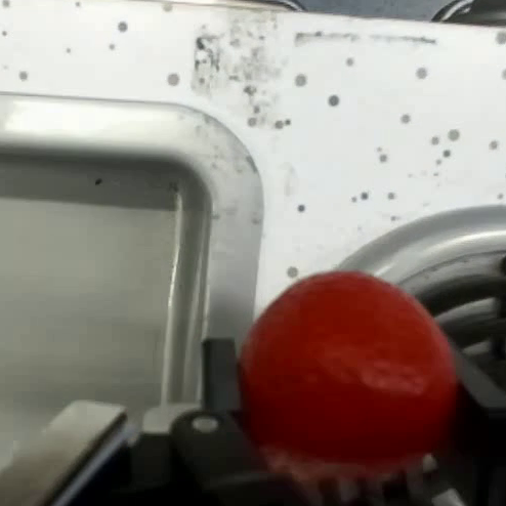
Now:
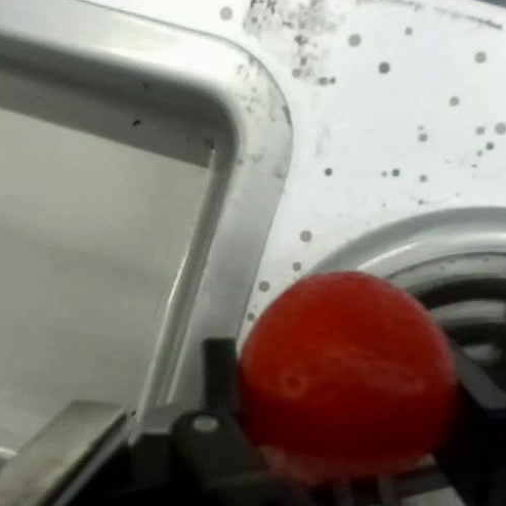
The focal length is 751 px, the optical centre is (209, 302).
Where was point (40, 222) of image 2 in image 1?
[24, 297]
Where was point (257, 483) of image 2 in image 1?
on the gripper
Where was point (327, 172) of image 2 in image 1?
[300, 209]
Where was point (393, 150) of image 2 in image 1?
[358, 175]
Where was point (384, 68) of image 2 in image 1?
[334, 101]
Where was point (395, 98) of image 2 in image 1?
[350, 127]
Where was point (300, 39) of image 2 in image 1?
[249, 89]
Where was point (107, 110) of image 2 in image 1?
[66, 176]
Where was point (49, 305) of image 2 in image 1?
[51, 374]
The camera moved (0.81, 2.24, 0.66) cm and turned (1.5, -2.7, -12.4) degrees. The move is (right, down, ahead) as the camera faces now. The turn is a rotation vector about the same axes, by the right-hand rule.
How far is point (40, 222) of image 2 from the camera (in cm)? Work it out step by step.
Same point in image 1: (24, 297)
Lens distortion: small
Without the rotation = (24, 297) rotated by (-1.5, 2.7, 12.4) degrees = (64, 281)
Disparity in y = 281 - 222 = 59 px
Pixels from centre = 281 - 302 = -21 px
Depth = (focal length × move down - pixels from centre × move ahead) / disparity = (751 × 2.24 - (-21) × 0.66) / 59 = (1682.24 - (-13.86)) / 59 = 1696.1 / 59 = 28.7 cm
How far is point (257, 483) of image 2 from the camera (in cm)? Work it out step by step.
Same point in image 1: it moves with the camera, so can't triangulate
Depth by eye ≈ 10.1 cm
